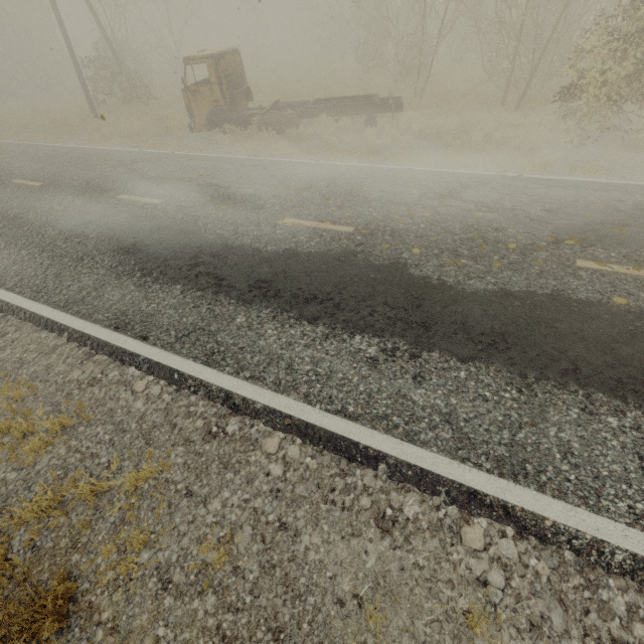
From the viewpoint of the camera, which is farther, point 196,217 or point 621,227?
point 196,217

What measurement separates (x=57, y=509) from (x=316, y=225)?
5.40 meters

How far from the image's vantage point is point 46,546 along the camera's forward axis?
293 centimetres

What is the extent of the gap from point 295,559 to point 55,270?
259 inches

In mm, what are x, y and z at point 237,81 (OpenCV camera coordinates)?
(-3205, -9192, 12281)

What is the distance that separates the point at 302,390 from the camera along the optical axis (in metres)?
3.68

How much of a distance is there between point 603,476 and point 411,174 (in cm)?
710

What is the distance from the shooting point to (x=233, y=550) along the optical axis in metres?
2.78

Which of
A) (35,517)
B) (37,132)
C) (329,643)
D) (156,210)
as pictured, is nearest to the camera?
(329,643)

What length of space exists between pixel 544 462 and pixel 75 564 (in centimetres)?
424

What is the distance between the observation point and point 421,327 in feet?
13.5

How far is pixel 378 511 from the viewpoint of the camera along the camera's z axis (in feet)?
9.45

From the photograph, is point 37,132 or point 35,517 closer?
point 35,517

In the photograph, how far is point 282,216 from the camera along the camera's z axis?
21.6 ft

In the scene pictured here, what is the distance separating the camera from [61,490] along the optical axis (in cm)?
325

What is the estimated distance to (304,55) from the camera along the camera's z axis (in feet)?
95.7

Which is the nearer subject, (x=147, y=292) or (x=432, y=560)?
(x=432, y=560)

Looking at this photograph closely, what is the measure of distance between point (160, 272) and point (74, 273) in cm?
174

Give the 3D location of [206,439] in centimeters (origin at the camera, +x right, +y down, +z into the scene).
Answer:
(-127, 129, 354)

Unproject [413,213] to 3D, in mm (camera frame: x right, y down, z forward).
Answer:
(1765, -2097, 6242)

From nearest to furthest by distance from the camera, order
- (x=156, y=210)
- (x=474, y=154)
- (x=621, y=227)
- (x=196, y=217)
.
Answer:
(x=621, y=227)
(x=196, y=217)
(x=156, y=210)
(x=474, y=154)

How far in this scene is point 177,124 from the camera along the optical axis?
13.8 meters

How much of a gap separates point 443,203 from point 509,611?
243 inches
